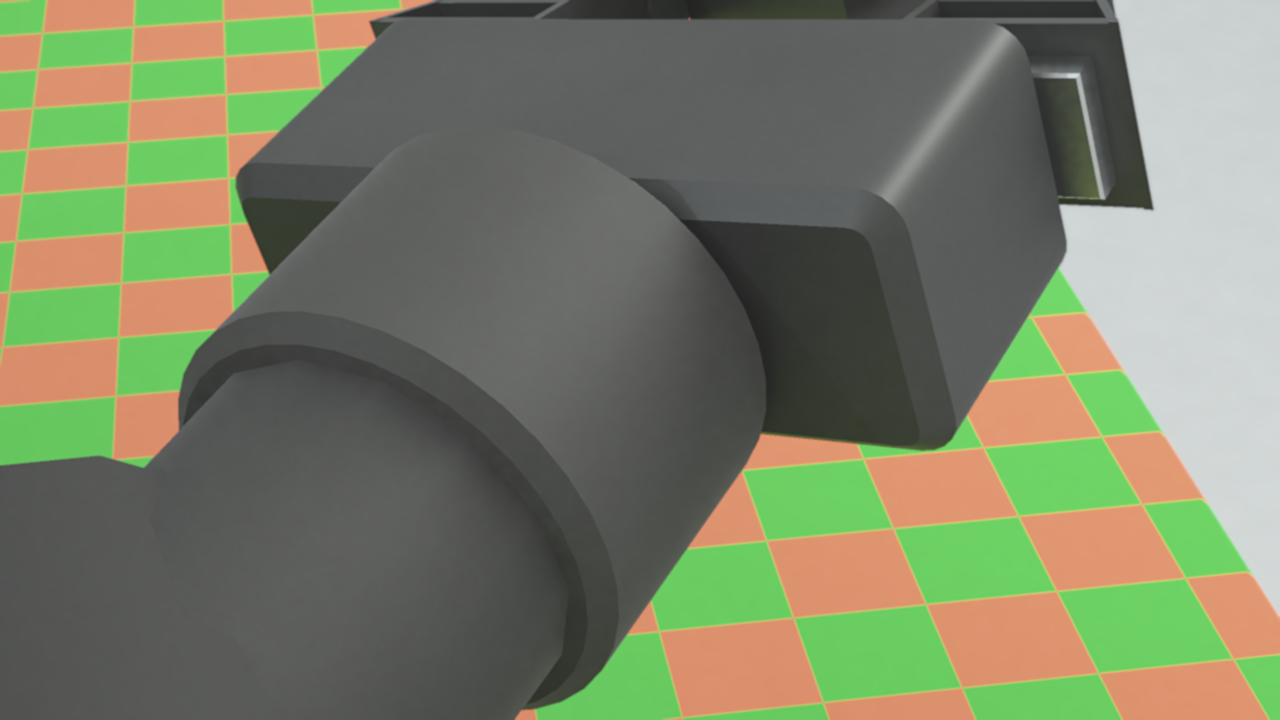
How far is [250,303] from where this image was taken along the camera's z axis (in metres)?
0.328

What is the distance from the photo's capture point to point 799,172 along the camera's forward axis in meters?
0.336

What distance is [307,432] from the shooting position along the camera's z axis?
30.6cm

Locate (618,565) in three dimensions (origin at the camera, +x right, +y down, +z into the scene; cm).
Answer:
(-0.3, 2.7, 32.0)

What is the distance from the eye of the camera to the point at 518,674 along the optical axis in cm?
31.5

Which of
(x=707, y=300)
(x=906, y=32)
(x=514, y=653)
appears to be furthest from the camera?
(x=906, y=32)

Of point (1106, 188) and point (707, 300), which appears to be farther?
point (1106, 188)

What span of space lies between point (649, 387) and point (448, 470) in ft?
0.107

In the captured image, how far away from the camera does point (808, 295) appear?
34.0 cm

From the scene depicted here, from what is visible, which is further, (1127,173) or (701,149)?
(1127,173)

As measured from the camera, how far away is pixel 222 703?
0.272 meters

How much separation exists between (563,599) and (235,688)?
0.057 meters

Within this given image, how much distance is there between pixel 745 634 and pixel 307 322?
261 mm

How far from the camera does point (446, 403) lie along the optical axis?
309mm

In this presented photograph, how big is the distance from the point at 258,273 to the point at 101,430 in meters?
0.088

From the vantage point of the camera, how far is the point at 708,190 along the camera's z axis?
34.1cm

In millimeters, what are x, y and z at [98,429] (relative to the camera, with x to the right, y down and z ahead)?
(-139, 18, 636)

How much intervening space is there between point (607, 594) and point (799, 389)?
0.049 metres

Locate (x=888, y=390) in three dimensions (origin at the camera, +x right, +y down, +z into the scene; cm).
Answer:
(3.4, 0.4, 34.4)

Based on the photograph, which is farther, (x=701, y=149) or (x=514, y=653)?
(x=701, y=149)

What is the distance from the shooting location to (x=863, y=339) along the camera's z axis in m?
0.340

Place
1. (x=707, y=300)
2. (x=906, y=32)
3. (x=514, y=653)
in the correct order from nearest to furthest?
(x=514, y=653) < (x=707, y=300) < (x=906, y=32)

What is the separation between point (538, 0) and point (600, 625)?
140 mm
